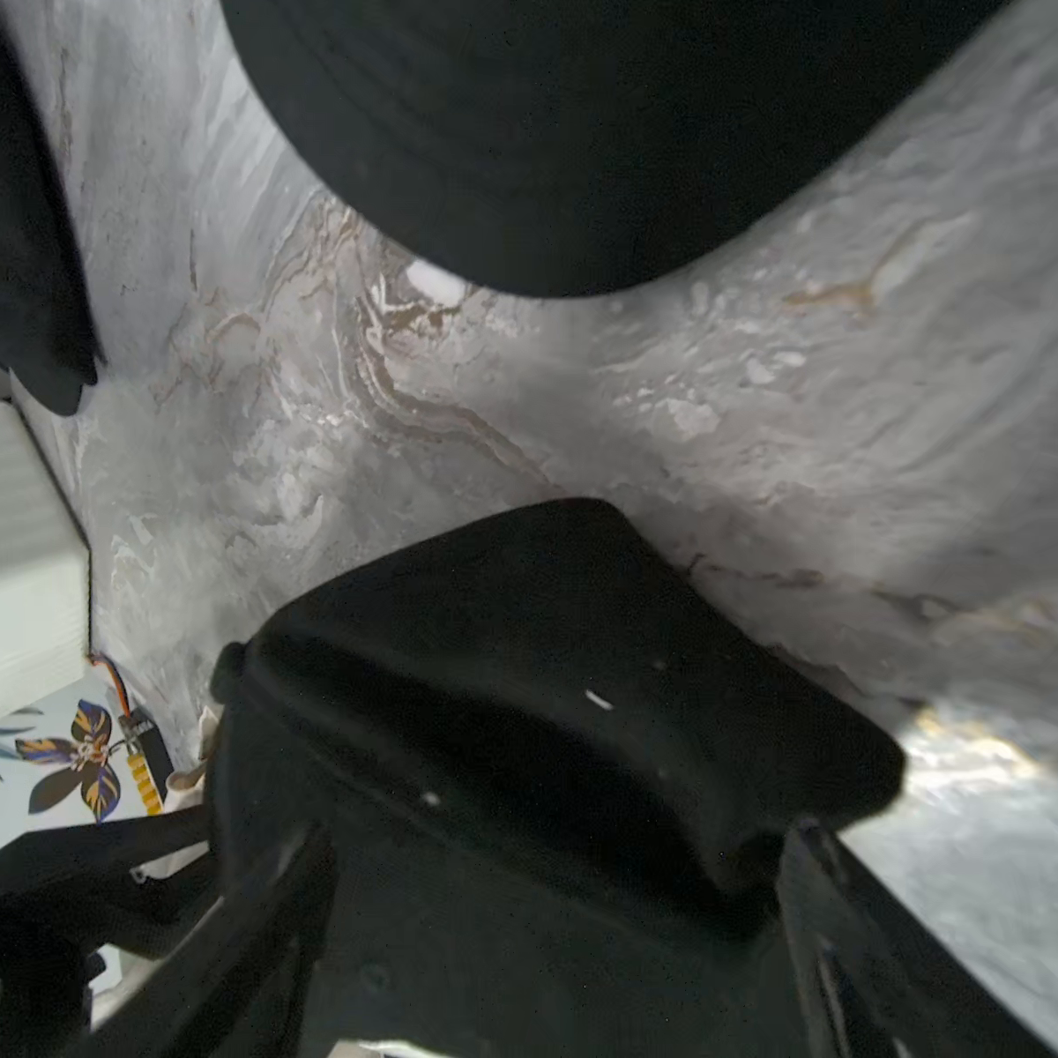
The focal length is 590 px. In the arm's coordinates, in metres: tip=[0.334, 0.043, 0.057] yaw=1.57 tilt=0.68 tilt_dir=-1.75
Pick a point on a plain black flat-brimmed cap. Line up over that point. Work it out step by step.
Plain black flat-brimmed cap: at (562, 145)
Spot straight below the gripper: (708, 693)
Offset right in the image: about -0.027 m
Offset up in the image: about 0.100 m
Image right, in the arm's axes = (cos(yaw), sin(yaw)) = (cos(1.57), sin(1.57)) = (0.001, 1.000)
Image up, in the arm's axes = (-sin(yaw), cos(yaw)) = (-1.000, 0.001)
Move = offset right * image right + offset up * image up = -0.027 * (0.001, 1.000) + 0.100 * (-1.000, 0.001) = (-0.100, -0.027) m
New position = tip + move = (0.334, 0.043) + (-0.100, -0.027) = (0.234, 0.016) m
Length of the move = sqrt((-0.100)^2 + (-0.027)^2) = 0.104 m
Already lined up (within 0.02 m)? 0.104 >= 0.02, so no
